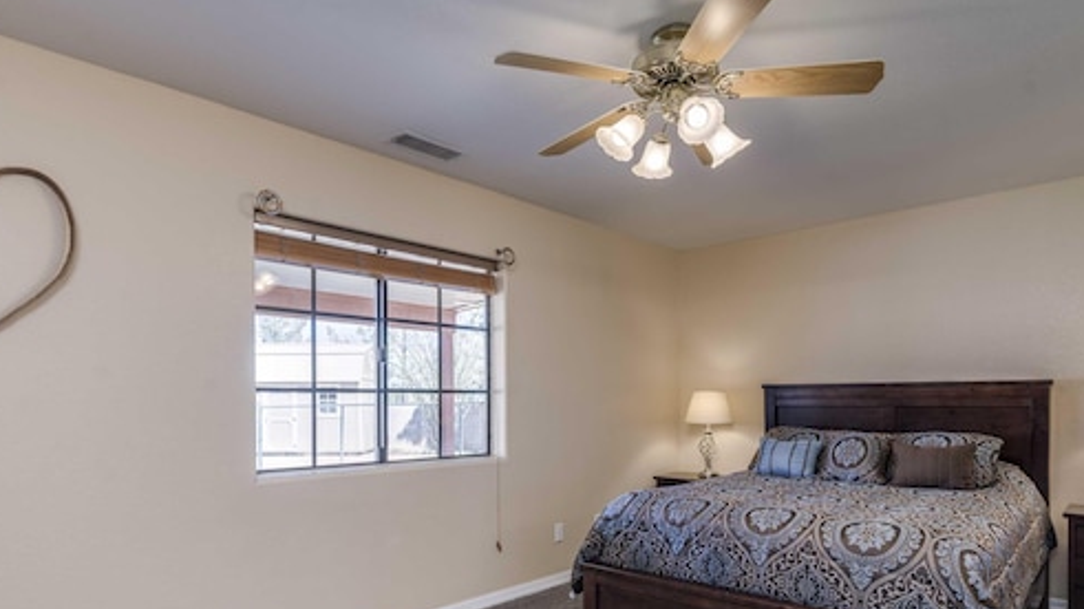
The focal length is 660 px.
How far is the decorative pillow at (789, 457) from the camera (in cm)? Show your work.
Endpoints: (757, 456), (818, 458)
Physical span ≈ 37.0 cm
Span in the image = √((818 − 757)² + (458 − 456)²) = 61 px
Depth = focal length × physical span ÷ span in the image = 660 × 37.0 ÷ 61 = 400.3 cm
